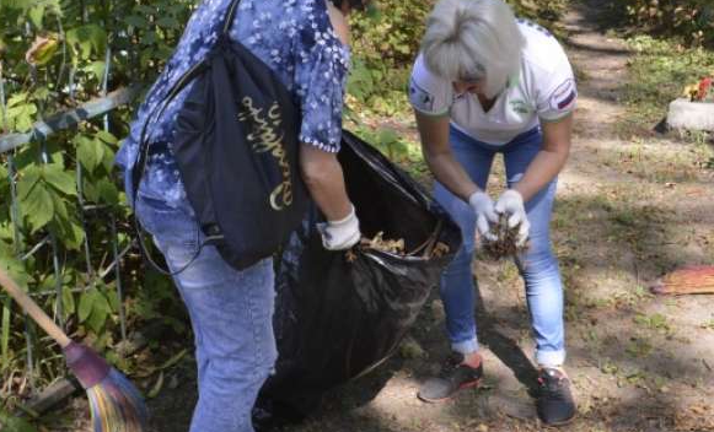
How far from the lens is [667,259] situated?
456 cm

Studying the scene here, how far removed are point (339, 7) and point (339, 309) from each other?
3.19ft

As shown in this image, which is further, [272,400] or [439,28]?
[272,400]

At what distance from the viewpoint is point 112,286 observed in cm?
346

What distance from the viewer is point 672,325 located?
393cm

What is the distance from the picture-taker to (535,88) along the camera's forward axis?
2842 millimetres

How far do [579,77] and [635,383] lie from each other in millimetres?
5311

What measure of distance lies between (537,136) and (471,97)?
280 millimetres

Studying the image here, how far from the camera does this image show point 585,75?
8.55 m

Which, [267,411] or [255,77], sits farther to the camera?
[267,411]

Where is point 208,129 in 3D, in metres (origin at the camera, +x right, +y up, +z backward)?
(-0.31, 0.18, -2.14)

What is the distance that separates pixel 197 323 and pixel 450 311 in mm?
1207

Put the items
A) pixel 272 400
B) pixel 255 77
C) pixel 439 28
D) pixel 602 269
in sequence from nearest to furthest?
pixel 255 77 < pixel 439 28 < pixel 272 400 < pixel 602 269

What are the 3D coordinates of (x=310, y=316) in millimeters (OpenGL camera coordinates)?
(-133, -285, -2886)

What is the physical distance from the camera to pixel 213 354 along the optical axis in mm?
2410

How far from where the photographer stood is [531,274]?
3.15 meters

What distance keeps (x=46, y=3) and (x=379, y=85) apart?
4.79 metres

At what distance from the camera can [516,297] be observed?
4.25 metres

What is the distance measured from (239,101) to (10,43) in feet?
3.81

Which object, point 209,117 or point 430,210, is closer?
point 209,117

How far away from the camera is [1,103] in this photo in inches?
114

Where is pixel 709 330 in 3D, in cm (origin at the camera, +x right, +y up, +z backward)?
(136, -44, -386)

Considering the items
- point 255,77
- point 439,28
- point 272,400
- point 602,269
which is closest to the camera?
point 255,77
